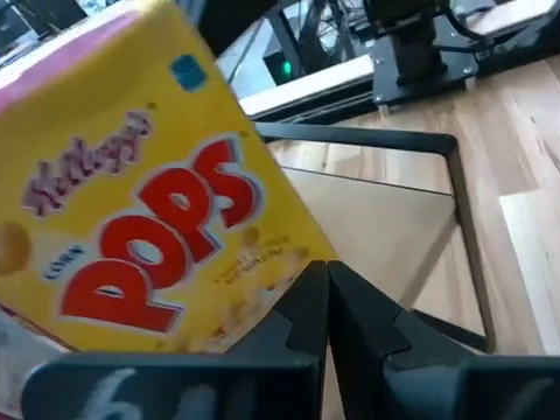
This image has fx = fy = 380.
Who is nearer to the camera, the surface at 16,37 or the surface at 413,98? Tell me briefly.

the surface at 413,98

What depth does the camera see the surface at 127,275 at? Tell me briefly.

10.0 cm or so.

What's the 3D distance the surface at 127,275 to the surface at 363,162? Tell me briefly.

Straight line: 39.0 cm.

What depth would a depth sensor at the camera report for the surface at 363,162? Answer in a sentence.

The depth is 45.6 cm.

Work out how far the surface at 334,172 is from the camera's viewpoint. Tell me briefly.

Estimated at 47.1 cm.

Between the surface at 464,322 and the surface at 334,172, how far is it? Tell me briefly.

About 24.8 cm, straight-line.

Which is farther from the spot the photo was taken from, the surface at 296,225 or the surface at 464,322? Answer in a sentence.

I think the surface at 464,322.

